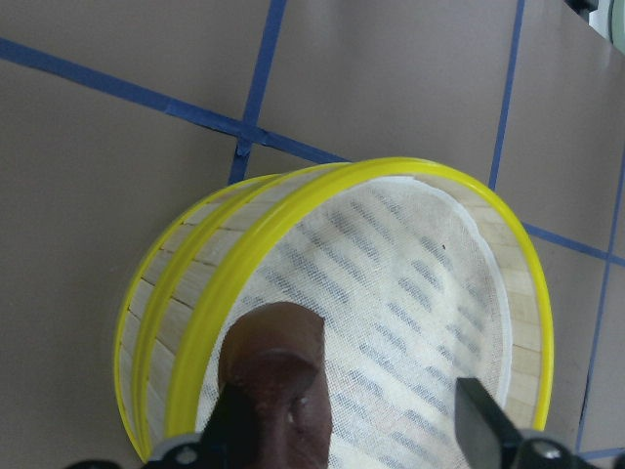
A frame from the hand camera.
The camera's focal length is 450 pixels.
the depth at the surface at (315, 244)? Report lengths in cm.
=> 21.8
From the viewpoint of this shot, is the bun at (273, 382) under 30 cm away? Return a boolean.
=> true
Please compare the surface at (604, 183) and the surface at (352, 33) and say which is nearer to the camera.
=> surface at (352, 33)
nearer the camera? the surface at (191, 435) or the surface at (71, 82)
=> surface at (191, 435)
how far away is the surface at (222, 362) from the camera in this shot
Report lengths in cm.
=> 15.4
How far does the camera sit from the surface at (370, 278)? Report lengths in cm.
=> 23.8
